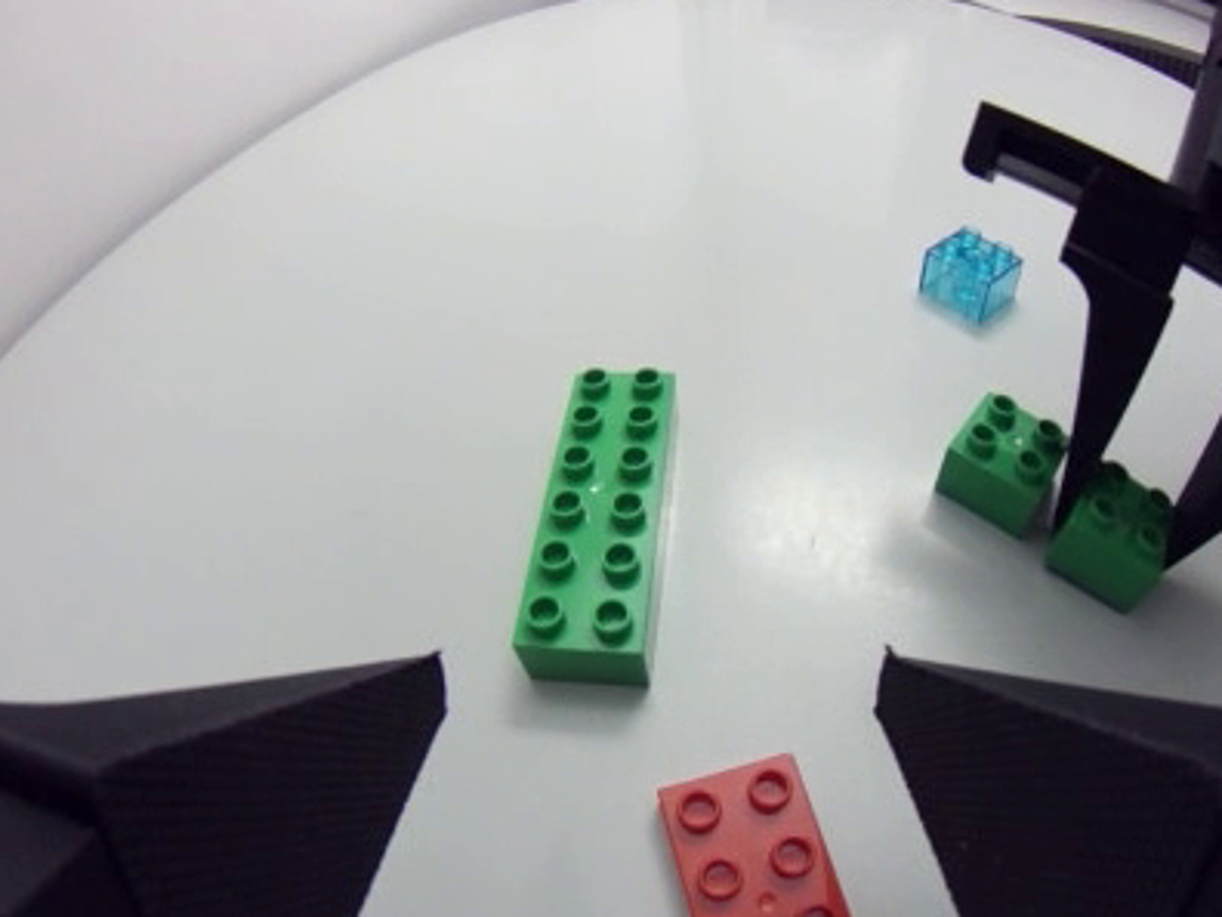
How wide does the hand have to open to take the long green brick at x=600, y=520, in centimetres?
3.1 cm

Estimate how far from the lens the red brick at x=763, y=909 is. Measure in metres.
0.125 m

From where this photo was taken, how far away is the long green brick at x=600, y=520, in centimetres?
18.1 cm

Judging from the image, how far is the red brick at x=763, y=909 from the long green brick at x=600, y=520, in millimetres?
103 mm

